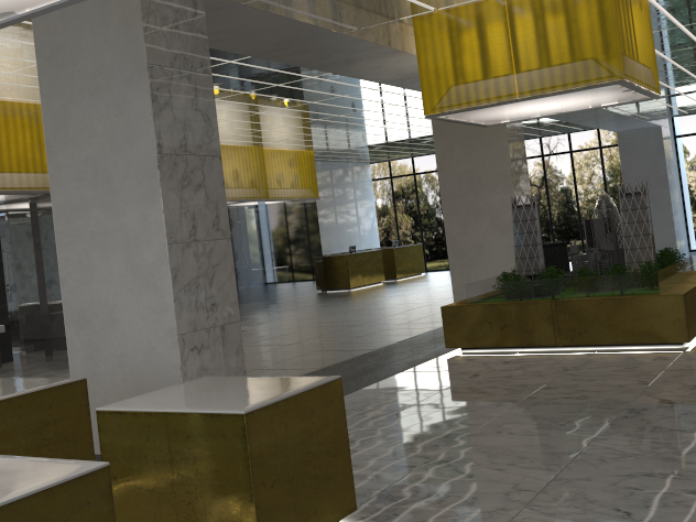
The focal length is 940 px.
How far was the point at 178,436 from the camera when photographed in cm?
657

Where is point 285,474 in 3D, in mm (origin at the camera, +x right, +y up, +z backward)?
(-445, -1493, -6776)

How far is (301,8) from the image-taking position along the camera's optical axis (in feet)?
45.2

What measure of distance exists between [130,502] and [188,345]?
3.68 metres

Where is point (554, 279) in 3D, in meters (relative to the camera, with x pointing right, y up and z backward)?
(3.27, -0.29, -17.30)

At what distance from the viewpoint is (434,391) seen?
13795 millimetres

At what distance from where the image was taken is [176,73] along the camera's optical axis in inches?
419

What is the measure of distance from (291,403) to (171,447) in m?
0.93

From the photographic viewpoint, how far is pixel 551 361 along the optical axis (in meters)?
15.9

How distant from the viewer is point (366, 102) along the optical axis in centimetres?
2745

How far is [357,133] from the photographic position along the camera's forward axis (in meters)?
35.5

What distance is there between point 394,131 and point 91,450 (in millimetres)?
28844

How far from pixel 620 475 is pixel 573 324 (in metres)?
8.09

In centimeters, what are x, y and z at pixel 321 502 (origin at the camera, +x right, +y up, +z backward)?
(-22, -178, -722)

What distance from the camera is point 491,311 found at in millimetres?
17374

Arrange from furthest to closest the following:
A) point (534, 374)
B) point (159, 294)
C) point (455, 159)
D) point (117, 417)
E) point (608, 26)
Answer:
point (455, 159) > point (608, 26) > point (534, 374) > point (159, 294) > point (117, 417)

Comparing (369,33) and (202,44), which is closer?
(202,44)

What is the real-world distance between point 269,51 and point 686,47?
13835mm

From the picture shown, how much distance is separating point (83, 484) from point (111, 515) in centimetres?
30

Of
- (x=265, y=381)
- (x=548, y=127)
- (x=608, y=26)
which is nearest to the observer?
(x=265, y=381)

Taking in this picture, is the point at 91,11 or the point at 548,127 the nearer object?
the point at 91,11

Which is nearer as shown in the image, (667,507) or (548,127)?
(667,507)

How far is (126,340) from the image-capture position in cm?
1048
